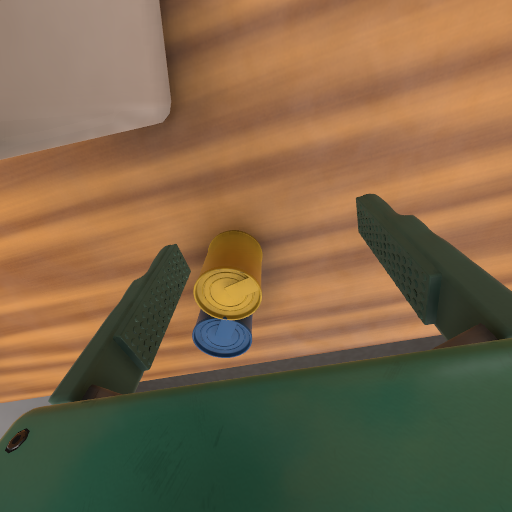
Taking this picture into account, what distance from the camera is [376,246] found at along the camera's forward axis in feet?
0.371

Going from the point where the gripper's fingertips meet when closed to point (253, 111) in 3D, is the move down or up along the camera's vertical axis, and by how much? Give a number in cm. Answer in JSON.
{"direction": "up", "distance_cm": 9.0}

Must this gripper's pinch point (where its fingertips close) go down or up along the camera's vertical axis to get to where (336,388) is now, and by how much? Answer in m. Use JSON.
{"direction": "down", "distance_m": 0.033}

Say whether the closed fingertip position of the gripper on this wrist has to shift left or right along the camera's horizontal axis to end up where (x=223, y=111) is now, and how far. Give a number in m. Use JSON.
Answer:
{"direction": "left", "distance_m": 0.028}

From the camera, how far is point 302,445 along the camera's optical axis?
0.036 m

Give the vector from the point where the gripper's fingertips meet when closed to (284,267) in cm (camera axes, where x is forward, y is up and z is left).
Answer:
(9.7, -2.2, -2.3)

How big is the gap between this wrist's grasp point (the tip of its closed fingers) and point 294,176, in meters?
0.076

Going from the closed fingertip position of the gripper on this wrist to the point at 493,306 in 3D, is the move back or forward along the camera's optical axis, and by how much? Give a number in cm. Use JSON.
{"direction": "back", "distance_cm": 8.7}

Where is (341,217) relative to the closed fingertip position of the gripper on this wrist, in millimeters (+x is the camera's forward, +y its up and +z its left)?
(67, 23, -68)

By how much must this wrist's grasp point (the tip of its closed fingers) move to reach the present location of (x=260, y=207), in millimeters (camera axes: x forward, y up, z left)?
(64, 31, 2)

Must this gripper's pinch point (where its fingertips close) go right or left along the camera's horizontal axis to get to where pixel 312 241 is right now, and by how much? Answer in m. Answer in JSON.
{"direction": "right", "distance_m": 0.046}

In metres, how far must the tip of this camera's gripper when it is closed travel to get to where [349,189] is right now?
0.098

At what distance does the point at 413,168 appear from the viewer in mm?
190

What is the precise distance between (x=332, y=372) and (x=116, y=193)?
221 millimetres

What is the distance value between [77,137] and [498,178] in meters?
0.273

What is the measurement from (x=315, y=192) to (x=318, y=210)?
1.6cm

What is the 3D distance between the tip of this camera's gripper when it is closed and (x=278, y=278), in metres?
0.111

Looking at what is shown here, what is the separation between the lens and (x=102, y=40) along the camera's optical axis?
0.090m

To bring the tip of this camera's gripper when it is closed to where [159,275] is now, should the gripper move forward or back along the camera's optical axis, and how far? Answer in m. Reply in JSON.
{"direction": "back", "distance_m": 0.022}

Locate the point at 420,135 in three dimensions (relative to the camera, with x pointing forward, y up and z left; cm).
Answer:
(17.7, 8.7, -11.8)
